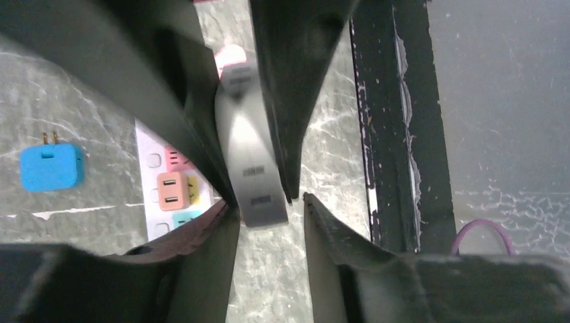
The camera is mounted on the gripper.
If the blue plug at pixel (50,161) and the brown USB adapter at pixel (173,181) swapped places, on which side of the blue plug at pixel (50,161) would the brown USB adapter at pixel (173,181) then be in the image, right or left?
left
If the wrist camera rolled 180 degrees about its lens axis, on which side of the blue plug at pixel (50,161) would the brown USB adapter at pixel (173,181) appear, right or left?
left
